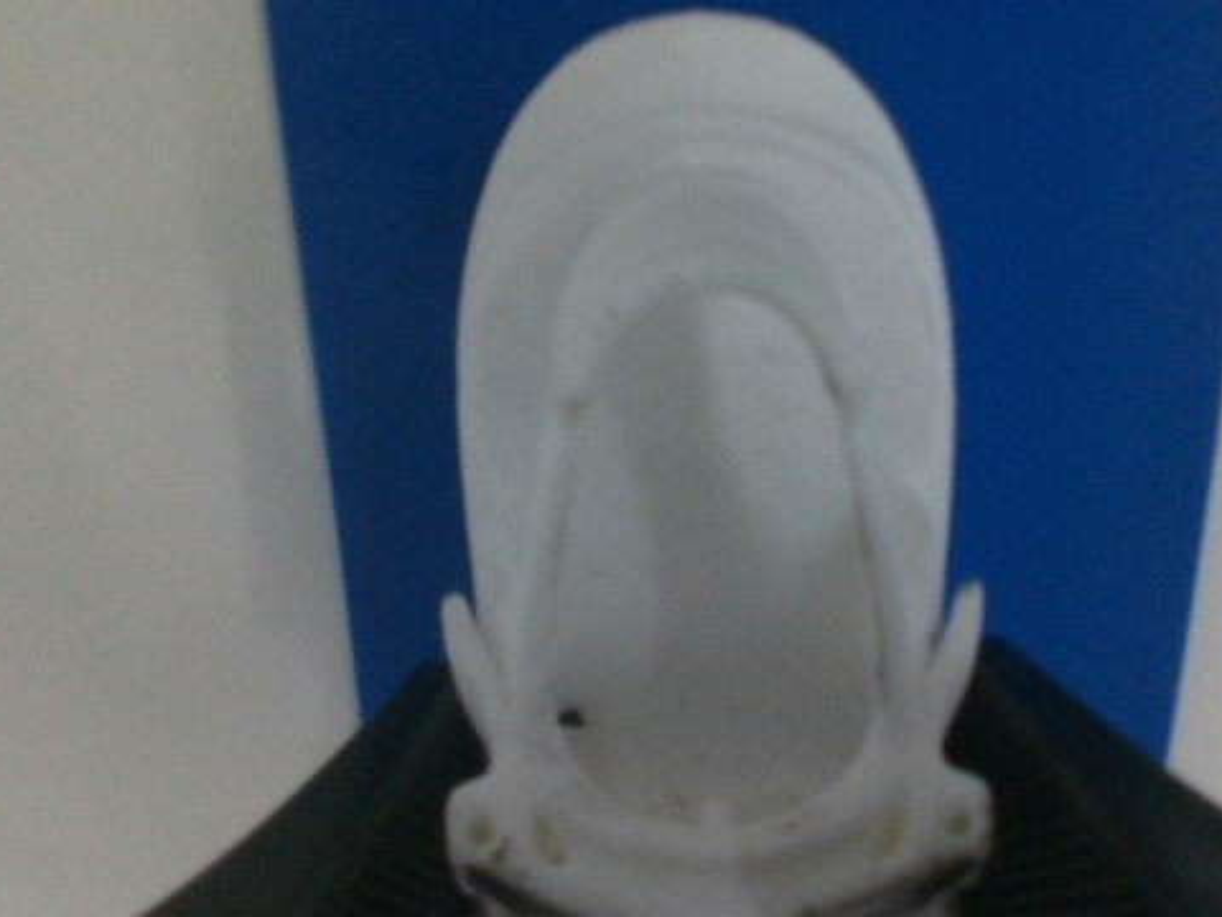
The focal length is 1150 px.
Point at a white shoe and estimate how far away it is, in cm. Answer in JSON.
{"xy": [714, 676], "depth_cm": 12.0}
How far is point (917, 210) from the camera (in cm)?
13.2
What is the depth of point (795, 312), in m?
0.122
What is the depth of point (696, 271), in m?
0.120
